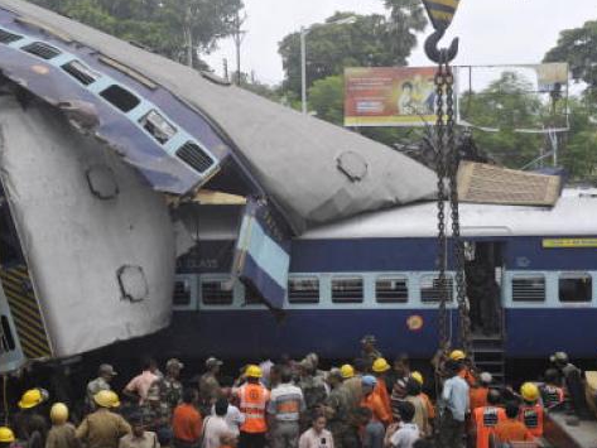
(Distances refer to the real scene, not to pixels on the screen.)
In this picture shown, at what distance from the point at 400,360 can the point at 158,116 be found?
586 cm

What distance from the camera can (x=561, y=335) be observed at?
1748 centimetres

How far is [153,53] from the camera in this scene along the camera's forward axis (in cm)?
2329

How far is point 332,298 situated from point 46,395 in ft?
19.4

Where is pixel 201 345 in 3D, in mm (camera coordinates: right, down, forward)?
(-1831, 2284, 17725)

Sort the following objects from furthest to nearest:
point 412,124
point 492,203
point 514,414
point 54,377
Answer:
point 412,124
point 492,203
point 54,377
point 514,414

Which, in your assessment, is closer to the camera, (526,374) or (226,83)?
(526,374)

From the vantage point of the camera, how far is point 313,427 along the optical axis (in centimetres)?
1099

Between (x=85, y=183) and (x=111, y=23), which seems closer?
(x=85, y=183)

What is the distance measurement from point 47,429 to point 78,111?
5153 millimetres

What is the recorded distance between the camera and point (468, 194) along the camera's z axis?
64.8 feet

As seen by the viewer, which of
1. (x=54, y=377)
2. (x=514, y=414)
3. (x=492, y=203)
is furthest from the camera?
(x=492, y=203)

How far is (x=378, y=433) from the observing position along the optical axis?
11.5m

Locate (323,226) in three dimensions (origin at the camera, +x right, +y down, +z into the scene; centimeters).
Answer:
(48, 5, 1821)

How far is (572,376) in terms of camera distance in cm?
1105

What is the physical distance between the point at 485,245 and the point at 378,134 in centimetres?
4456

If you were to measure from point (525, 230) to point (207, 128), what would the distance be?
619 centimetres

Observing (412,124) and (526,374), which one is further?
(412,124)

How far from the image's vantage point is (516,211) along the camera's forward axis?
18.5 metres

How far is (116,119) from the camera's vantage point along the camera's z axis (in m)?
15.7

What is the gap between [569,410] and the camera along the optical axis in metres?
11.3

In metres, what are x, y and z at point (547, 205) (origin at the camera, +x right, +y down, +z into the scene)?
(4.78, -0.36, 18.55)

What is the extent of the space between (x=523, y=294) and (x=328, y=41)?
58.5 meters
